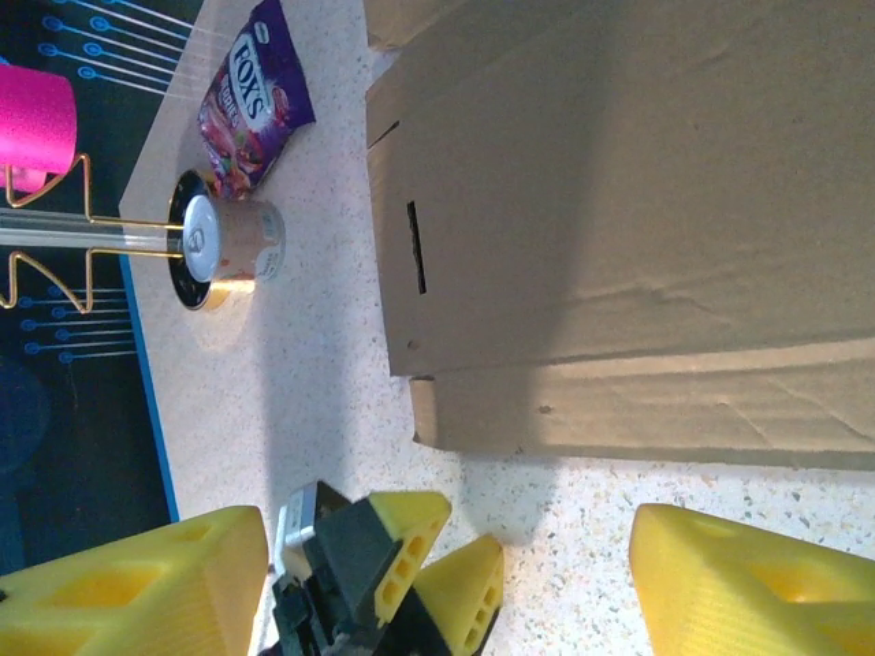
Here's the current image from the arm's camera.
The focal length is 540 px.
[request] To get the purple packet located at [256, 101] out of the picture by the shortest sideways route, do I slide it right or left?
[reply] left
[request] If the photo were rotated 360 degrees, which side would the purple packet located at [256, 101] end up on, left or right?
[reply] left
